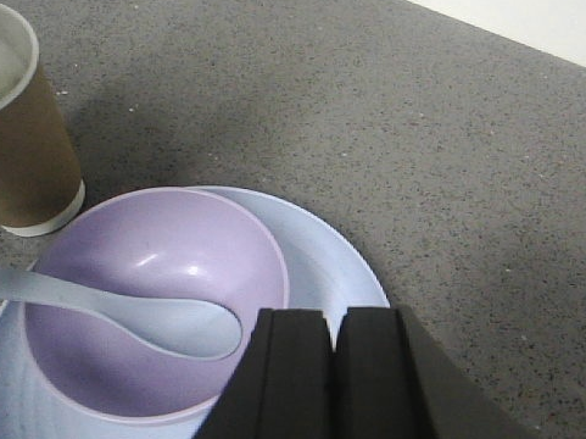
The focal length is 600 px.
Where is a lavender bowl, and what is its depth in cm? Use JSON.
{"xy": [169, 242], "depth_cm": 36.4}
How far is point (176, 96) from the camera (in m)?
0.482
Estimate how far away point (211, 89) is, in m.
0.491
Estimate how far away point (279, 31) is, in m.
0.549
